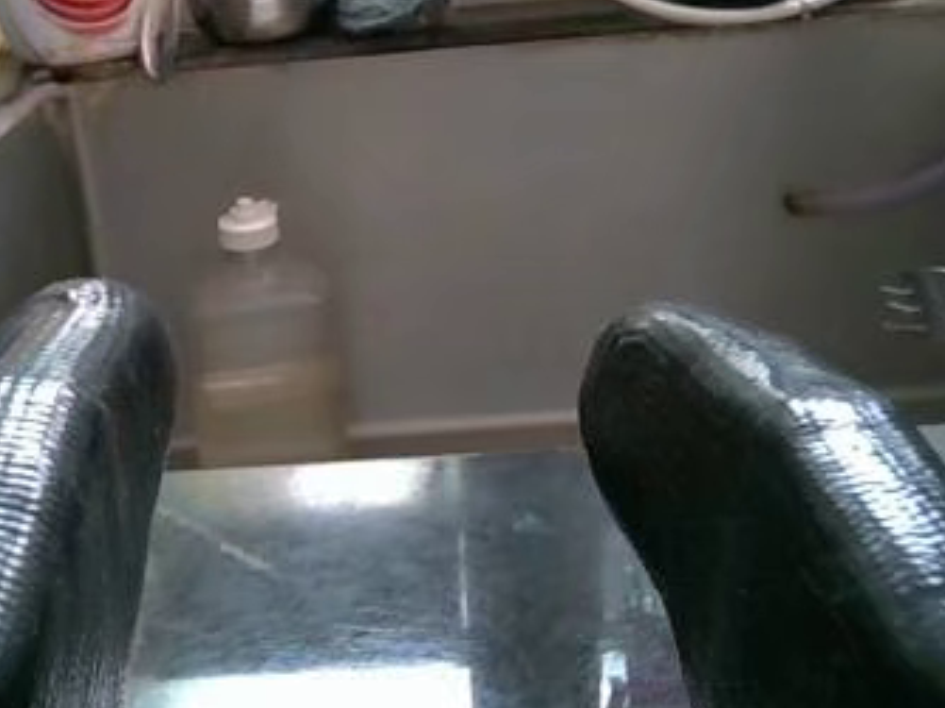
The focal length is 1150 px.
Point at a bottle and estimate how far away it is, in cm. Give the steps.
Position in the image: (264, 335)
Edge pixels: (193, 334), (332, 328)
Apparent size = √((332 − 193)² + (334 − 328)²) = 139 px
Actual size ≈ 6.8 cm
Distance = focal length × actual size / apparent size = 1150 × 6.8 / 139 = 56.3 cm
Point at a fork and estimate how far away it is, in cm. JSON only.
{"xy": [937, 301], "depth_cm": 59.2}
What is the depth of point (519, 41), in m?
0.554
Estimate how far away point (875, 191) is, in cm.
57.6
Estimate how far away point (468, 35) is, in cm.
56.3
